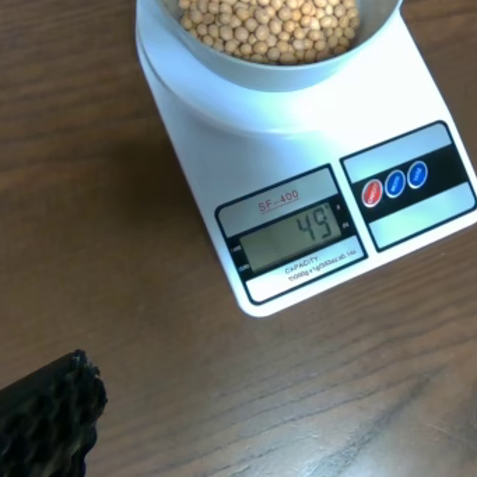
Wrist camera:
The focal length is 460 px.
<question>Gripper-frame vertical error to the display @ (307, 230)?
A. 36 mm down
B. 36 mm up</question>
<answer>A</answer>
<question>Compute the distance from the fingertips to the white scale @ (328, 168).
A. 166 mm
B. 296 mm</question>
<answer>A</answer>
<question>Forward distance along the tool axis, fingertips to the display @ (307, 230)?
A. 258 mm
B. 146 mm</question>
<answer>B</answer>
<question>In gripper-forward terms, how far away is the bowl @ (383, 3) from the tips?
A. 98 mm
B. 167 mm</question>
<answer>B</answer>
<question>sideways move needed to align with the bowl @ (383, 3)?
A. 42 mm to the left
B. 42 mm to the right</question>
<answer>B</answer>
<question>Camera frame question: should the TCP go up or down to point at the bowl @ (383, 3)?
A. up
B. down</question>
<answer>A</answer>
